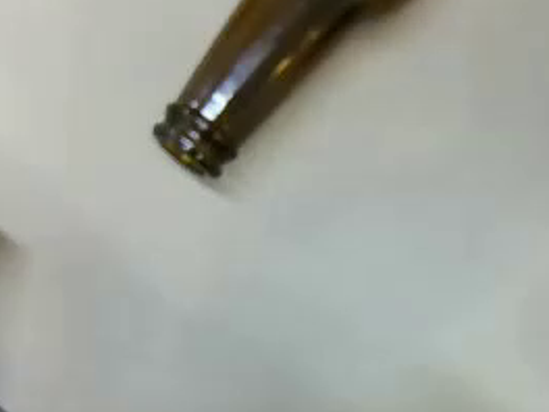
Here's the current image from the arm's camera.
range the surface at (410, 198) to the surface at (163, 150): 8.6cm
camera depth of the surface at (200, 90): 23.1cm
the surface at (410, 198) z distance from camera: 25.6cm
the surface at (227, 173) camera range: 25.8cm
the surface at (425, 371) camera distance: 24.5cm
range to the surface at (13, 390): 24.4cm
the surface at (163, 150) distance from lens: 25.9cm
